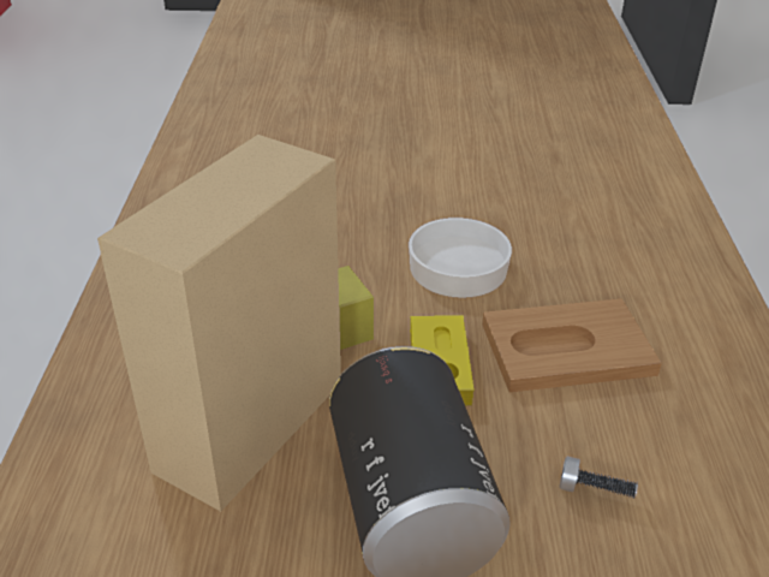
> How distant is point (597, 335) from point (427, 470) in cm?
22.0 cm
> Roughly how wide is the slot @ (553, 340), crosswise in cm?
2.6 cm
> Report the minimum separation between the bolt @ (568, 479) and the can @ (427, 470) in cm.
5.0 cm
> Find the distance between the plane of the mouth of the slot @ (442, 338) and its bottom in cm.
0.3 cm
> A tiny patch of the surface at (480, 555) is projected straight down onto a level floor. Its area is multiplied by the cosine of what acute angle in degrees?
90°
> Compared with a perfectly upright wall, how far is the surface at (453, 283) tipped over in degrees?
3°
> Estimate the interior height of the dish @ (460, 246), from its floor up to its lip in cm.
1.5 cm
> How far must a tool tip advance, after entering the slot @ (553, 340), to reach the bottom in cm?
0.8 cm
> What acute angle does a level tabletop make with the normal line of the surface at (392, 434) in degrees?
68°
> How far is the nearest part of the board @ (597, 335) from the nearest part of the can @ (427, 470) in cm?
5.5 cm
